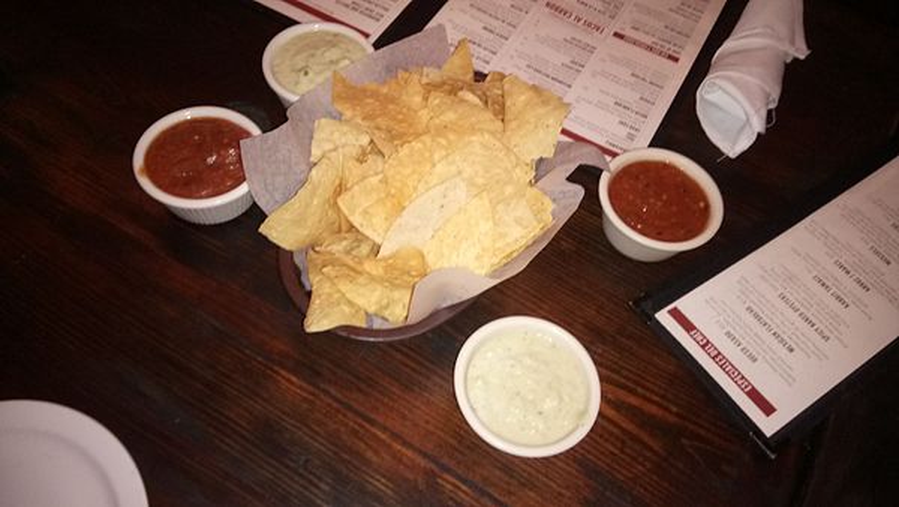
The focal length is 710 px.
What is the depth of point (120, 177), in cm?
47.9
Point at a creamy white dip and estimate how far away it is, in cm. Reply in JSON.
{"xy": [528, 387], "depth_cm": 41.4}
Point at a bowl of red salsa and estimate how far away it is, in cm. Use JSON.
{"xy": [197, 164], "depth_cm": 45.4}
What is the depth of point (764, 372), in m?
0.447
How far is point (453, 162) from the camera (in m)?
0.438
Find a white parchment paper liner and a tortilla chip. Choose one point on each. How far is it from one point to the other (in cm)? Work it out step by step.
White parchment paper liner: pixel (292, 170), depth ≈ 44.7 cm
Tortilla chip: pixel (309, 209), depth ≈ 41.8 cm
Offset in the image plane ≈ 3.1 cm
Depth offset = 44.7 − 41.8 = 2.9 cm
Straight-line distance = √(offset in the image plane² + depth offset²) = √(3.1² + 2.9²) = 4.2 cm
